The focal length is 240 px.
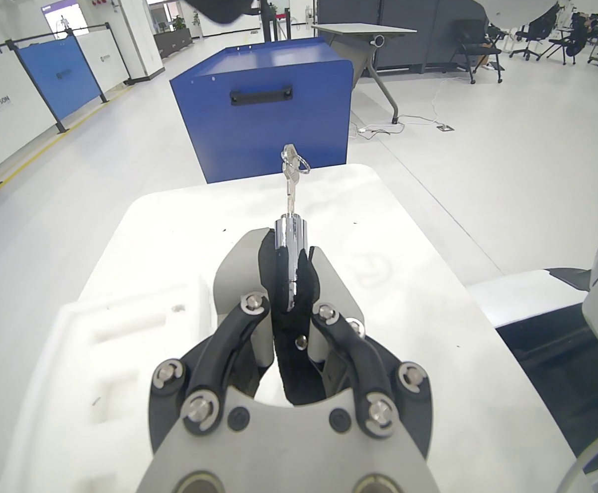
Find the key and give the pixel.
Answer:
(289, 185)

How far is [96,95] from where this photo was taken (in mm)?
3729

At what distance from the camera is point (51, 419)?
21.4 centimetres

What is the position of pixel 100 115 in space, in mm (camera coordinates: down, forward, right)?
(-1995, 3363, -3006)

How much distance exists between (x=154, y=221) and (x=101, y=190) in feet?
6.178

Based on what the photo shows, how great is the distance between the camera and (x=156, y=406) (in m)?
0.062

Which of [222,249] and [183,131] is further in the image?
[183,131]

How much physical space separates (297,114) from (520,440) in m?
0.648

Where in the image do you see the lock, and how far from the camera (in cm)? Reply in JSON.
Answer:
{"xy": [291, 230], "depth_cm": 13.1}

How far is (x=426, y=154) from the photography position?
1.898 m

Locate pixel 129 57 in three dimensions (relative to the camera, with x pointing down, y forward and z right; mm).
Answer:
(-3799, 4432, -3396)

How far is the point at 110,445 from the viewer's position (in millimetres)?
201

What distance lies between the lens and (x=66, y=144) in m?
2.660

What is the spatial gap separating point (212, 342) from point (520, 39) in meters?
7.575

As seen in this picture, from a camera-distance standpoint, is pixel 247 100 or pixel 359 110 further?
pixel 359 110

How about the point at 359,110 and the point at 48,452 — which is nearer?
the point at 48,452

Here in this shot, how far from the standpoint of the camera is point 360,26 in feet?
7.097

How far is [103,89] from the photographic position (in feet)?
12.937

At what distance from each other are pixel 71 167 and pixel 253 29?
5919 mm
